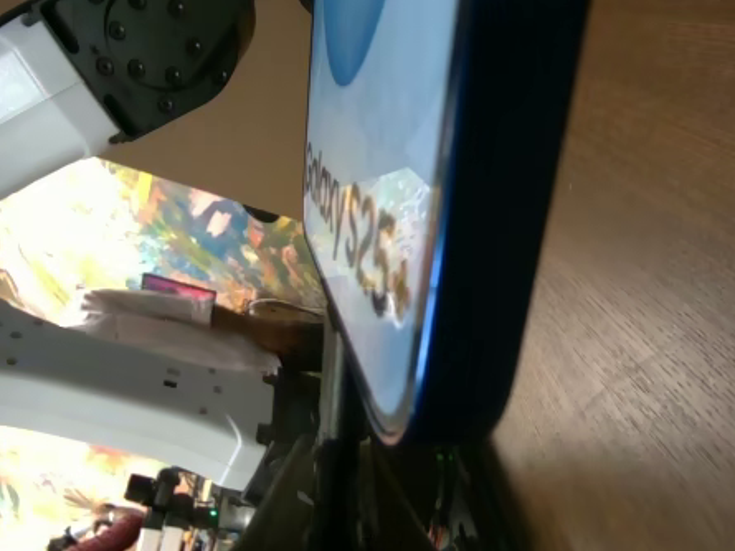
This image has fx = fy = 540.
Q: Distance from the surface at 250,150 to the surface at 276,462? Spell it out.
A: fifty-eight centimetres
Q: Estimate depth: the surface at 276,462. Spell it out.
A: thirty-three centimetres
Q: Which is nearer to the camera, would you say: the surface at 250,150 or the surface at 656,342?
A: the surface at 656,342
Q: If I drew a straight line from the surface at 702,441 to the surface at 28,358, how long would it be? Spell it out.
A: thirty-five centimetres
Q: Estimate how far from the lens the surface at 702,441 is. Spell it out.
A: twenty-four centimetres
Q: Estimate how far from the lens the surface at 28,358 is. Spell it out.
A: thirty centimetres
